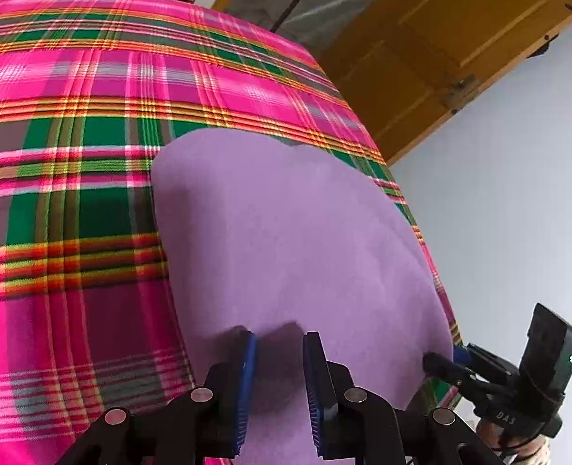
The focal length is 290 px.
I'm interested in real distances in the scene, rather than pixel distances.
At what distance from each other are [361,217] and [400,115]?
1102 millimetres

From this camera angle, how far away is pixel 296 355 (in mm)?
129

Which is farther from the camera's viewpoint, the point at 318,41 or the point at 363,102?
the point at 318,41

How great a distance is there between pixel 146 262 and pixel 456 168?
1301 mm

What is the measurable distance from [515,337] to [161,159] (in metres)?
1.294

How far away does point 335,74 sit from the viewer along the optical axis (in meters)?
1.514

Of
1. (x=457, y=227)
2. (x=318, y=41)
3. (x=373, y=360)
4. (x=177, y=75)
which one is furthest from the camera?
(x=318, y=41)

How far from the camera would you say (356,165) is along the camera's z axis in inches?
14.68

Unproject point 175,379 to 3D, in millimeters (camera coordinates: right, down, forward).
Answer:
(-58, 76, 128)

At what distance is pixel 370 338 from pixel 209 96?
27.3cm

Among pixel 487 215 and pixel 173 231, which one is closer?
pixel 173 231

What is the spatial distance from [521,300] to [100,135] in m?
1.311

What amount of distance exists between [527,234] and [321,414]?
1227 mm

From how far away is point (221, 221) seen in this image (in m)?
0.138

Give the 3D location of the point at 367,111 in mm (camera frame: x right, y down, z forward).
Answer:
(390, -592, 1268)

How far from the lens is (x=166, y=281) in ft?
0.509

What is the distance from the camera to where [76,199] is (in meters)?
0.144

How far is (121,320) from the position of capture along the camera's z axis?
0.128 meters

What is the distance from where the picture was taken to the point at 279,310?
0.443 ft

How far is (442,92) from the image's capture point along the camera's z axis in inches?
36.20

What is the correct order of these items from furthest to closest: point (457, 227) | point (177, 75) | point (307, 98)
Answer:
1. point (457, 227)
2. point (307, 98)
3. point (177, 75)

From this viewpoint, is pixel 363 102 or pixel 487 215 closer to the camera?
pixel 487 215

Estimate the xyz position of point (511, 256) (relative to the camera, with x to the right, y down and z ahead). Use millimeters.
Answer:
(913, 66, 894)
